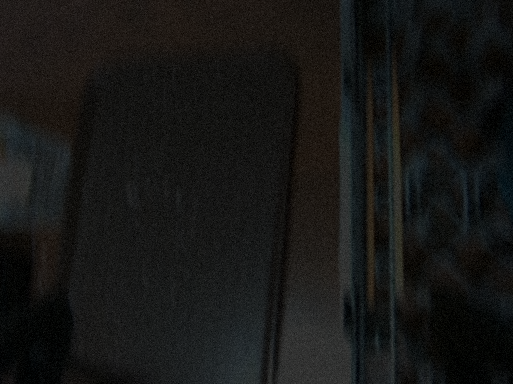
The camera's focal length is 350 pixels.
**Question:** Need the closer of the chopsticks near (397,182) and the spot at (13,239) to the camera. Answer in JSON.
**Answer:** {"estimate": "chopsticks near (397,182)"}

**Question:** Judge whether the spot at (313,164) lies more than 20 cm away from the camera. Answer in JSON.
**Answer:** {"estimate": true}

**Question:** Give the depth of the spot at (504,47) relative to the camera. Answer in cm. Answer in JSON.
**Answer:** {"estimate_cm": 33}

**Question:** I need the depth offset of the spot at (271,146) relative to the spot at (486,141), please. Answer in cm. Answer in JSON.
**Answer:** {"estimate_cm": 7}

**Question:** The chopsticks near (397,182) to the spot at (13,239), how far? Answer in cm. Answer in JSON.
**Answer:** {"estimate_cm": 52}

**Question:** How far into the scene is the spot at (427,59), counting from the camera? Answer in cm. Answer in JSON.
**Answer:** {"estimate_cm": 35}

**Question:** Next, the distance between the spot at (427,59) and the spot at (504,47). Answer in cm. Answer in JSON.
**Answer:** {"estimate_cm": 7}

